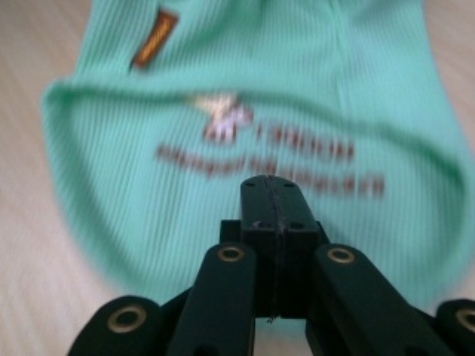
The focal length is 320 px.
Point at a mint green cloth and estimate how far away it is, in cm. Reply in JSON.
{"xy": [285, 89], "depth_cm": 15.6}
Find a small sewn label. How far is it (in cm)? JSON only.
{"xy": [168, 18], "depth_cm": 17.4}
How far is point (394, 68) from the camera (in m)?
0.156
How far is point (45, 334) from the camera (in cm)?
11.8
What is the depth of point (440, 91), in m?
0.149
